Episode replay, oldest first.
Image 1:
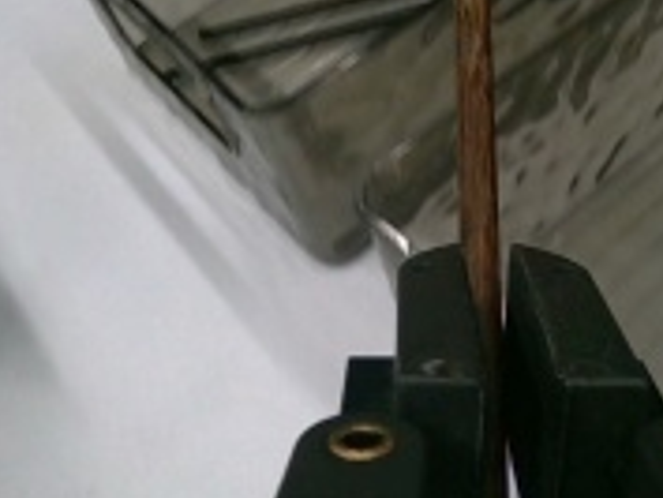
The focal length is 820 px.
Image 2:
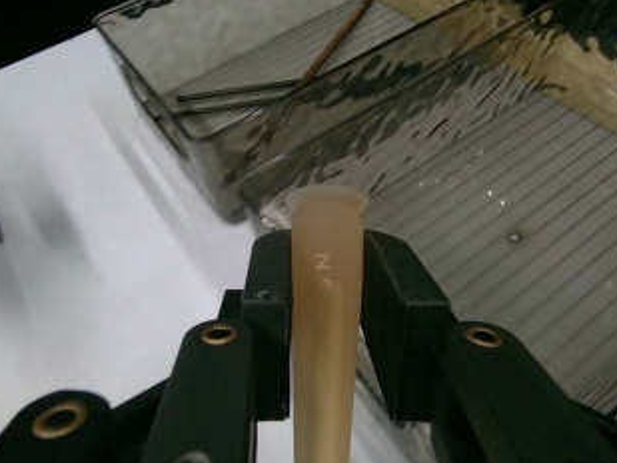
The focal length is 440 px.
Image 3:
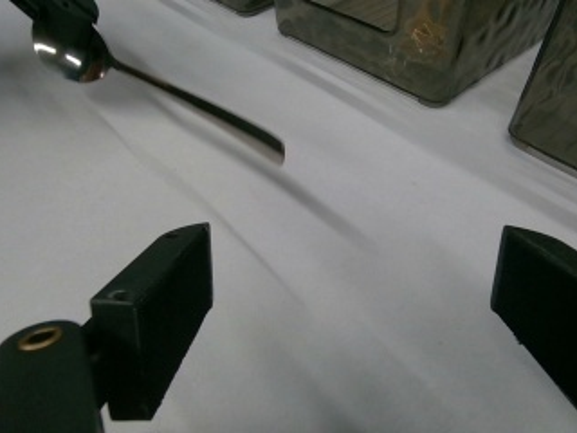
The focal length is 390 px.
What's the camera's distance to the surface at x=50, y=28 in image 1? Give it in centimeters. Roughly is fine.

38 cm

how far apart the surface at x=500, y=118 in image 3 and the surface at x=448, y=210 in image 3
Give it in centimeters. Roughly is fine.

8 cm

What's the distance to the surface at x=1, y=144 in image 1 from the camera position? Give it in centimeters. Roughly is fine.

34 cm

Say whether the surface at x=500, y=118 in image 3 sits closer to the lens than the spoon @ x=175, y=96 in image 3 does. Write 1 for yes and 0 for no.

1

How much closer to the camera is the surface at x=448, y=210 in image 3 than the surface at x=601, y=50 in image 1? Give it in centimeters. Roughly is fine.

4 cm

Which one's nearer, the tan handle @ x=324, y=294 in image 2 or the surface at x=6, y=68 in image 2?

the tan handle @ x=324, y=294 in image 2

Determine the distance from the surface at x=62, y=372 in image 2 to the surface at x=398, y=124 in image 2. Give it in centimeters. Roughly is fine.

23 cm

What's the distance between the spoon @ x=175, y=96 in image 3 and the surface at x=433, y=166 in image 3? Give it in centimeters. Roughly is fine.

16 cm

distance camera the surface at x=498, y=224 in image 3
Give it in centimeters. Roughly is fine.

16 cm

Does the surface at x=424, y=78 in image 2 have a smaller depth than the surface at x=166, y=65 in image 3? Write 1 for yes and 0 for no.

1

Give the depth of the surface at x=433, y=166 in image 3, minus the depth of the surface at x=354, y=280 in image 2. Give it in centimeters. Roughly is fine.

11 cm

